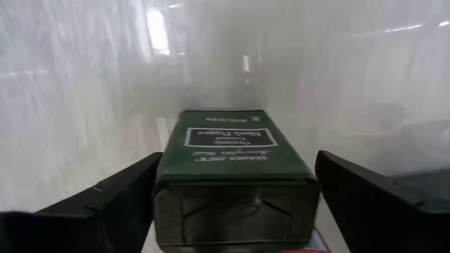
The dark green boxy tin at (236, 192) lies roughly 0.03 meters from the fingertips.
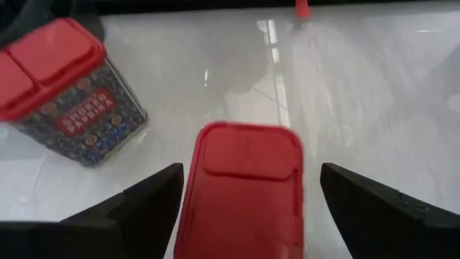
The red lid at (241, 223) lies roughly 0.03 meters from the fingertips.
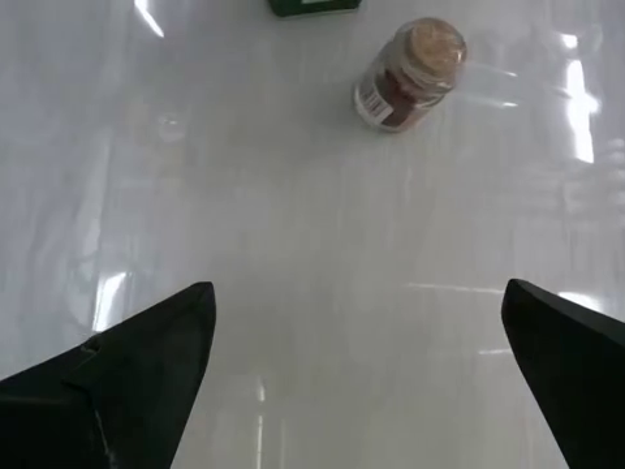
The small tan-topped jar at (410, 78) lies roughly 0.13 meters from the fingertips.
